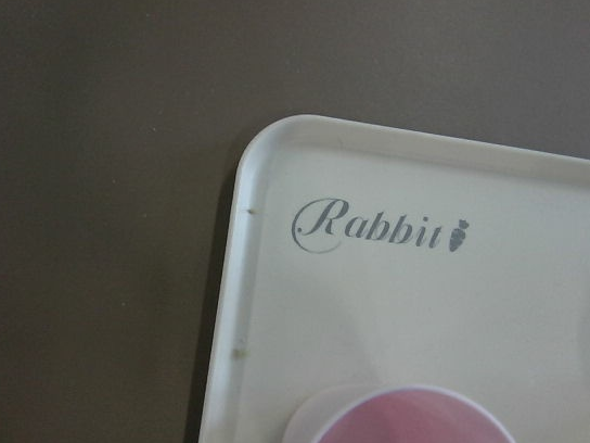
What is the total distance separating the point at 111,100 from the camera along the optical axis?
238 millimetres

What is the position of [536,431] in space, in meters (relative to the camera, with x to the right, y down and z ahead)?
(0.113, 0.098, 0.237)

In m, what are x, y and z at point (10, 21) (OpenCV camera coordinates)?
(-0.136, -0.095, 0.237)

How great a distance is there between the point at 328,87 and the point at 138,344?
0.153 metres

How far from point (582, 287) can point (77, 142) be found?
25.6 cm

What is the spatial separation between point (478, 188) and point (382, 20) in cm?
10.2

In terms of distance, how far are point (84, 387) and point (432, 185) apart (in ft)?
0.608

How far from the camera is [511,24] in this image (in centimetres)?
28.2

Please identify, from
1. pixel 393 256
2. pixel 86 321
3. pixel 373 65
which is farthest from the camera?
pixel 373 65

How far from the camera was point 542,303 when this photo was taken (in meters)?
0.250

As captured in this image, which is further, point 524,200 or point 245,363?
point 524,200

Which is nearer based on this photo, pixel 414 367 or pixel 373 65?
pixel 414 367

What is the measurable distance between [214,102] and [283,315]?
108 millimetres

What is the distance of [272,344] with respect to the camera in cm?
22.6

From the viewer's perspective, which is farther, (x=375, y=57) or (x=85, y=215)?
(x=375, y=57)

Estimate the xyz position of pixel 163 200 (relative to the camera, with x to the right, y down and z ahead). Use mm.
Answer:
(-61, -10, 233)

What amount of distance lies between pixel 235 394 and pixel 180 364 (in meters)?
0.028

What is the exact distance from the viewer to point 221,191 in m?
0.238

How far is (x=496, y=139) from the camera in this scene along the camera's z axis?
0.266 m

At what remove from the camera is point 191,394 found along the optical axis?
0.717 ft

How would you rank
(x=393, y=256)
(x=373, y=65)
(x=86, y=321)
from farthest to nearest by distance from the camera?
(x=373, y=65)
(x=393, y=256)
(x=86, y=321)

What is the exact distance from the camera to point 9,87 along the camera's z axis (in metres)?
0.231

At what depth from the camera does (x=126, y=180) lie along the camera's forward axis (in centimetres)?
23.2
